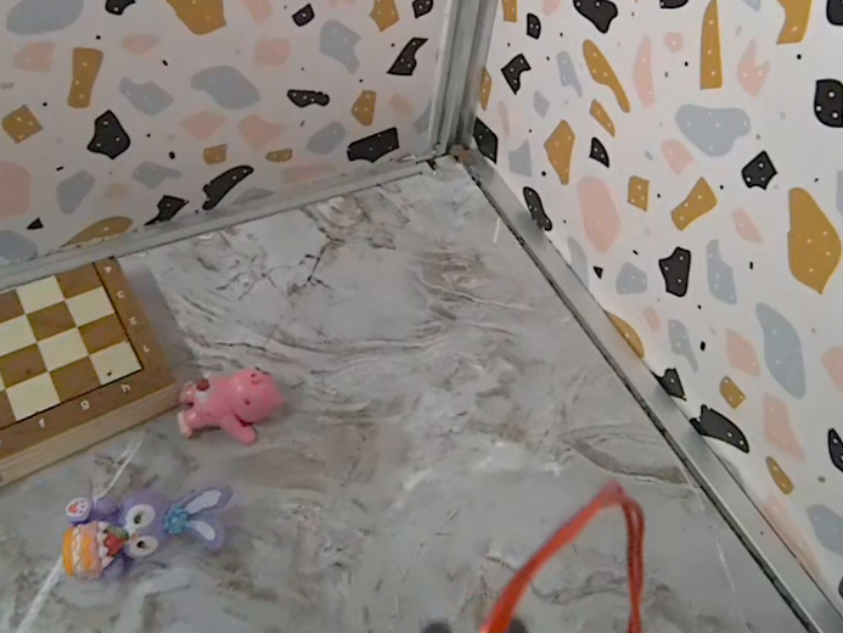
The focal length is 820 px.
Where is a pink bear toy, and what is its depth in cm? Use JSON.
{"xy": [228, 403], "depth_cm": 55.0}
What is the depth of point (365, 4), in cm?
71.6
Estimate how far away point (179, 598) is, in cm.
48.1
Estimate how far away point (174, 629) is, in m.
0.470
